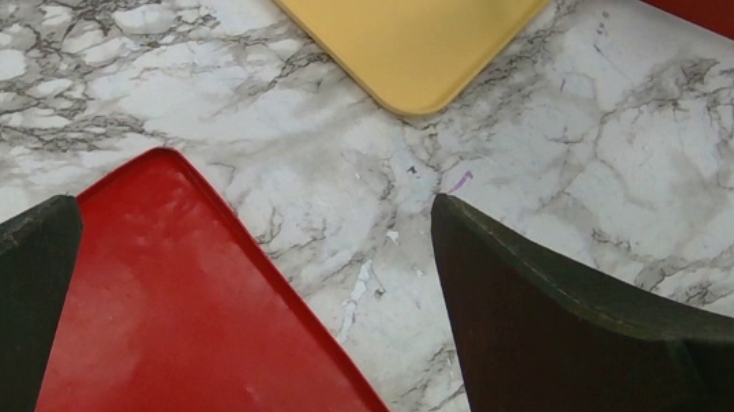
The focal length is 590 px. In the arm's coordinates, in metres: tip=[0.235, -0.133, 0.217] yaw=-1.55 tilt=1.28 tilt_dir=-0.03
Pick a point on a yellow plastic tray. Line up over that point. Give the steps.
Yellow plastic tray: at (415, 8)
Going straight down, the gripper lands at: (204, 306)
Offset right in the image ≈ 0.142 m
Offset up in the image ≈ 0.212 m
Image right, in the arm's axes = (cos(yaw), sin(yaw)) = (cos(-1.55), sin(-1.55)) = (0.021, -1.000)
Image up, in the arm's axes = (-sin(yaw), cos(yaw)) = (1.000, 0.021)
Move = offset right * image right + offset up * image up = 0.142 * (0.021, -1.000) + 0.212 * (1.000, 0.021) = (0.215, -0.138) m
Goal = tip + move = (0.235, -0.133) + (0.215, -0.138) = (0.450, -0.271) m
Length of the move = sqrt(0.215^2 + (-0.138)^2) = 0.255 m
Lined up before moving (within 0.02 m)? 0.255 >= 0.02, so no
